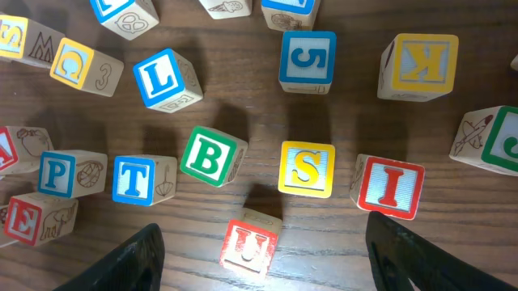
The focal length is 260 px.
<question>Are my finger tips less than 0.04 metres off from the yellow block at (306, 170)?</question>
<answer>no</answer>
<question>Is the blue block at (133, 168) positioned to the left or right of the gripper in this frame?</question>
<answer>left</answer>
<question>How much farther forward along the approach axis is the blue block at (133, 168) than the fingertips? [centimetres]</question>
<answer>7.6 centimetres</answer>
